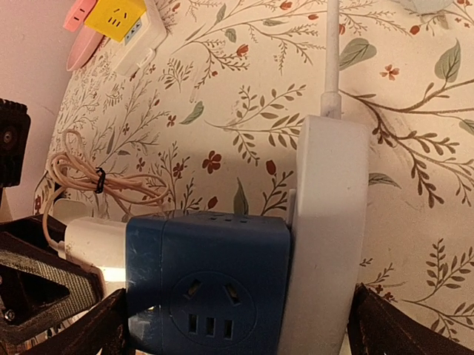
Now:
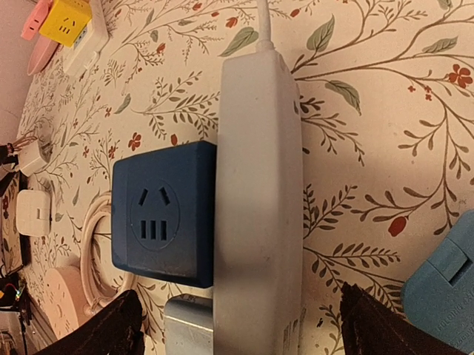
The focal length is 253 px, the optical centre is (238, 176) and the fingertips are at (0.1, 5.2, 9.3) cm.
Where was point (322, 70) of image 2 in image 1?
[455, 105]
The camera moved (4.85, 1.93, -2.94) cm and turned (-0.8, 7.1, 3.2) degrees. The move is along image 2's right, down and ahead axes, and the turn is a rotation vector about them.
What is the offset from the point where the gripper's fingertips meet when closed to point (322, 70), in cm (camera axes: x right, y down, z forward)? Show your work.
Match in image 1: (455, 105)
Lens distortion: too large to triangulate
Estimated depth ≈ 13.7 cm
Right of the camera ≈ 5.0 cm
Down from the camera ≈ -6.3 cm
Offset = (right, down, depth) - fingertips = (5.0, -6.3, 13.7) - (0.1, 5.2, 9.3) = (4.9, -11.5, 4.4) cm
Would closing now pinch that exact spot? no
